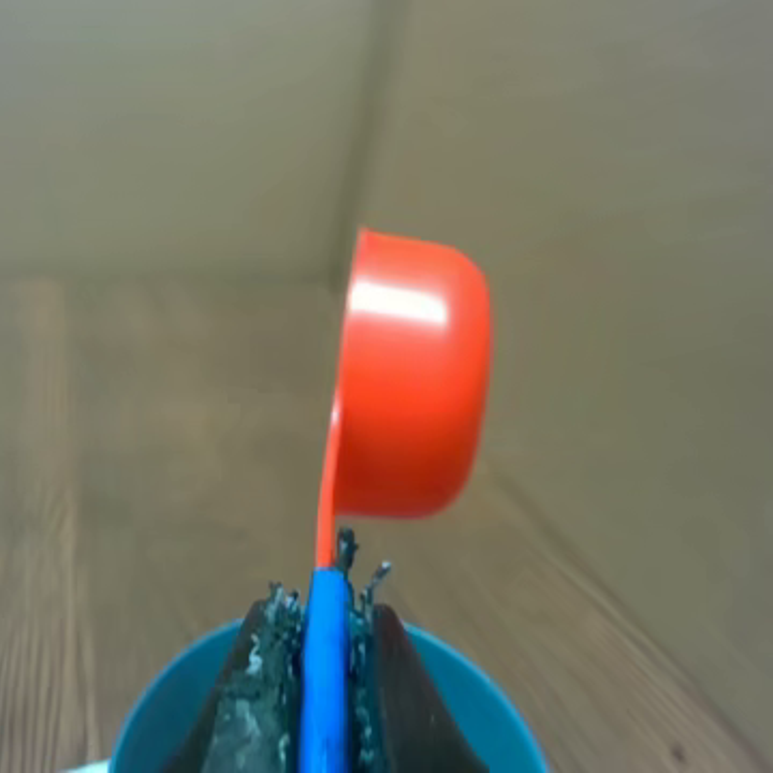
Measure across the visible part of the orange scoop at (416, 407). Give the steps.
True size ≈ 2.8 cm
Edges: (335, 397), (480, 416)
Apparent size = √((480 − 335)² + (416 − 397)²) = 146 px
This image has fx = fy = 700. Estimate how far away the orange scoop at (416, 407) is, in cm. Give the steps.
Distance from the camera = focal length × true size / apparent size = 700 × 2.8 / 146 = 13.4 cm
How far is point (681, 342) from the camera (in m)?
0.466
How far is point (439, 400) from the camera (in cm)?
13.1
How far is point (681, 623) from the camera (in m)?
0.474
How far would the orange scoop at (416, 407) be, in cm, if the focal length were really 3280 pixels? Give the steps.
Distance from the camera = focal length × true size / apparent size = 3280 × 2.8 / 146 = 62.9 cm
